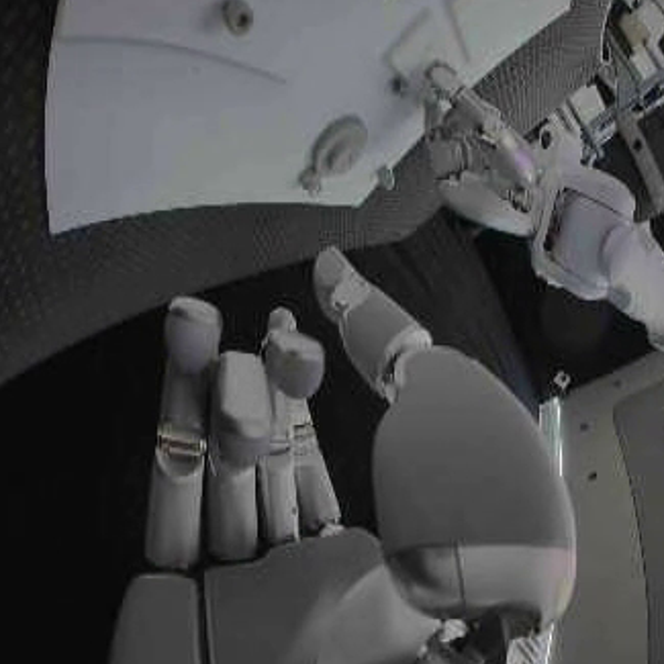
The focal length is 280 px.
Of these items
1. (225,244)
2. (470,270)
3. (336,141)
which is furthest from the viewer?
(470,270)

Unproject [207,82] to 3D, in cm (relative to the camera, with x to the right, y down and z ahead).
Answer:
(-7.0, -11.4, 12.5)

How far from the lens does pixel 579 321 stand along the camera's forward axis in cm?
210.6

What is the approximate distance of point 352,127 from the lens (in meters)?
0.22

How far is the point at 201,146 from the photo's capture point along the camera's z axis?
15.9 centimetres

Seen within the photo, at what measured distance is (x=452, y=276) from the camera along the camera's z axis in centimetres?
189.5

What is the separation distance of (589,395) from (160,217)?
3377 mm

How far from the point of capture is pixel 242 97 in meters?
0.15

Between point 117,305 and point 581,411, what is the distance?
130.25 inches

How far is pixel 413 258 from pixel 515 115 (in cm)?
125.0

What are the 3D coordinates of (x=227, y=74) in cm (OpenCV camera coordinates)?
(-6.0, -12.0, 12.9)

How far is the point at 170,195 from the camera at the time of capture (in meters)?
0.17

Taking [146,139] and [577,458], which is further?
[577,458]

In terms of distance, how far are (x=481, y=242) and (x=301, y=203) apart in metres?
2.82

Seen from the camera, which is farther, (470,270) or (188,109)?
(470,270)

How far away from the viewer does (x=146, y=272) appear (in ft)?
0.71

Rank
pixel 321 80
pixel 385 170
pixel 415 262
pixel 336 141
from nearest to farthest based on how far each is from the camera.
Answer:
pixel 321 80 → pixel 336 141 → pixel 385 170 → pixel 415 262

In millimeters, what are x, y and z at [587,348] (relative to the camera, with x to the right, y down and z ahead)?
(2605, 54, 2094)

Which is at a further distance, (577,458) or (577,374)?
(577,374)

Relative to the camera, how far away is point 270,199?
257 mm

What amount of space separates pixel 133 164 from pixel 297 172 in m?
0.15

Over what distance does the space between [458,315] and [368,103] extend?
177.5 cm

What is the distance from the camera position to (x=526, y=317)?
2.46 meters
